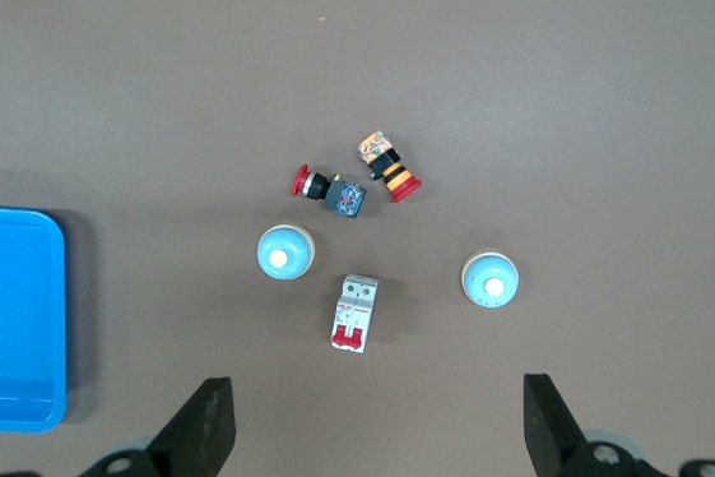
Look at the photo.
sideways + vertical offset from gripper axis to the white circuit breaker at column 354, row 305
Go 1.8 inches to the left and 3.5 inches down.
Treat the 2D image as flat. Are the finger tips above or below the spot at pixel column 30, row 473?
The finger tips appear above the spot at pixel column 30, row 473 in the 2D image.
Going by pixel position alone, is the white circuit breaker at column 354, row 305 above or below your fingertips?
The white circuit breaker at column 354, row 305 appears above the fingertips in the photo.
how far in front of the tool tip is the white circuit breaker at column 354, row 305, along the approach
Roughly 13.8 inches.
